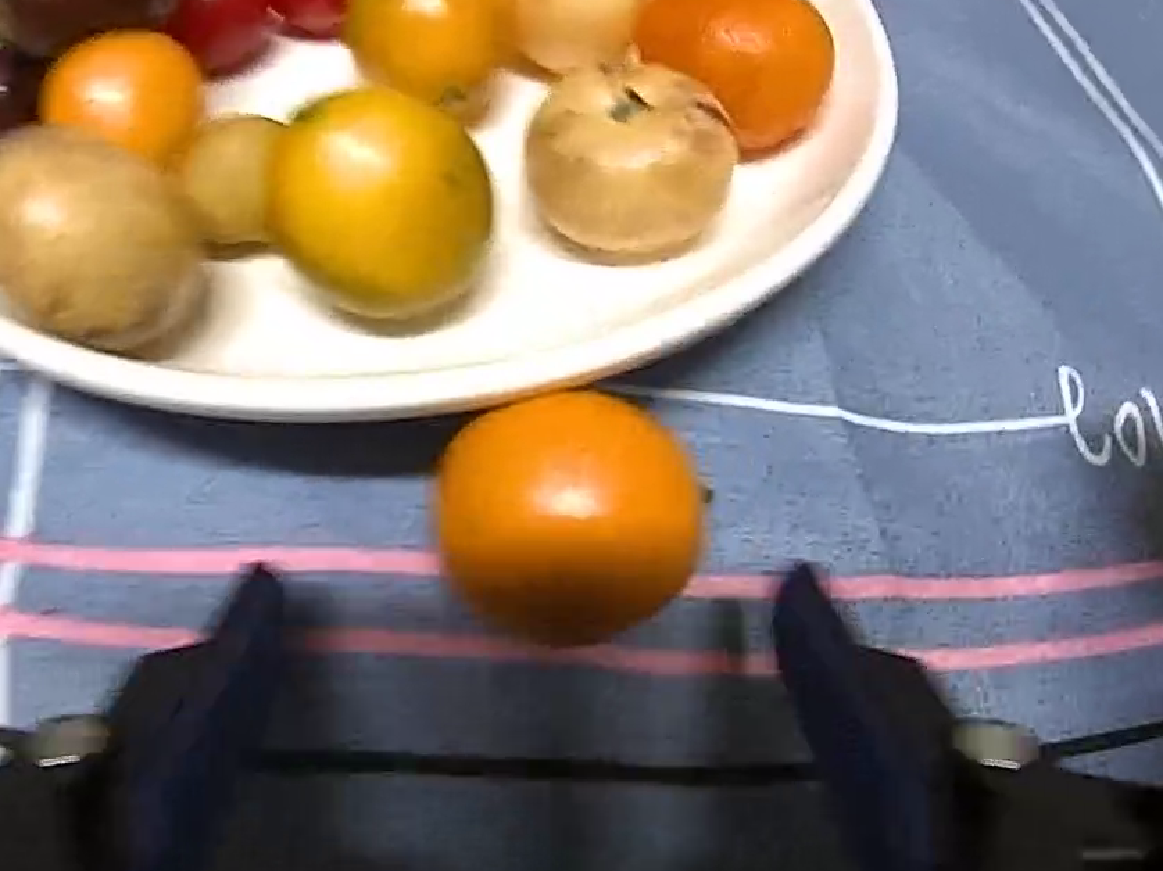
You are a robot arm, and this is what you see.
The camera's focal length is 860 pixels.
In reality, the orange near (569, 508) is 3.8 cm wide.
Between the white plate and the orange near (569, 508), the one that lies farther from the camera is the white plate.
